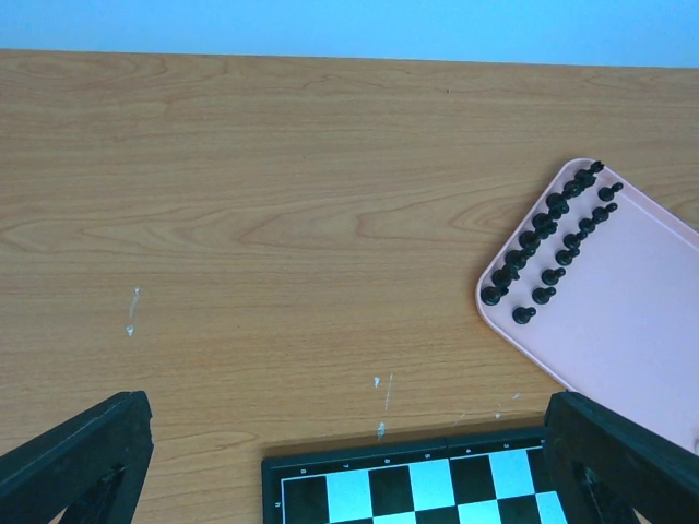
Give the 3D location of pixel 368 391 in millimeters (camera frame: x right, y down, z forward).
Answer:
(19, 104, 350)

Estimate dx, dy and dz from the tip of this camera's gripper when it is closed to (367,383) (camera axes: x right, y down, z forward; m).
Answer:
(0.018, 0.064, 0.257)

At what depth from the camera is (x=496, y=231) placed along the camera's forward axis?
412mm

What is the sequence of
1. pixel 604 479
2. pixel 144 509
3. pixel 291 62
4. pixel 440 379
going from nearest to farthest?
1. pixel 604 479
2. pixel 144 509
3. pixel 440 379
4. pixel 291 62

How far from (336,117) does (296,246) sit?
14.6cm

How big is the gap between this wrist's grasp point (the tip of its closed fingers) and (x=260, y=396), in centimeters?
26.3

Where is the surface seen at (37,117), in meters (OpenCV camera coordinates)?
(-0.287, -0.137, 0.395)

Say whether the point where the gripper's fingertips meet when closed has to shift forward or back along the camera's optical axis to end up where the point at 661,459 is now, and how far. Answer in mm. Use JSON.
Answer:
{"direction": "back", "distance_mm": 32}

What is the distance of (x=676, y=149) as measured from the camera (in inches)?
18.65

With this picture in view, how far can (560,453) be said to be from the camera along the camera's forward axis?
0.291 feet

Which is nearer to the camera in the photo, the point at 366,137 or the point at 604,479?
the point at 604,479

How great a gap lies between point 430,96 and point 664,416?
375 mm

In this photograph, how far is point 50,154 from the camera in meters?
0.38

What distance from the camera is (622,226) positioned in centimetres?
42.9

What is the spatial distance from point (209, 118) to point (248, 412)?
27.7 centimetres

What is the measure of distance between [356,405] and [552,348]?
7.18 inches

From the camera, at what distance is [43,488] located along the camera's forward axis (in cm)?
6.2

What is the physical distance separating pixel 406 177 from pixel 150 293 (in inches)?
10.12

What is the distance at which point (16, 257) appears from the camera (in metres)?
0.35

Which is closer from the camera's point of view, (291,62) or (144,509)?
(144,509)

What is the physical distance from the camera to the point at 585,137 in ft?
1.52

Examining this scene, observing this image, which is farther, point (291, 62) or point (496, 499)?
point (291, 62)

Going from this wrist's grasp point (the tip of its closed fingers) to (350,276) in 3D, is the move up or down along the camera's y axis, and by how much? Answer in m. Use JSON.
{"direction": "up", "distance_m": 0.023}

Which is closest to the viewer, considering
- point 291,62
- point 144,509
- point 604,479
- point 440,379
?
point 604,479

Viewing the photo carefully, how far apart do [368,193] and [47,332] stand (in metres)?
0.29

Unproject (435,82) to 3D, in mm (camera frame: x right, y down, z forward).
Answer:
(98, -198, 462)

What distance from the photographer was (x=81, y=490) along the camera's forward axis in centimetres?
7.1
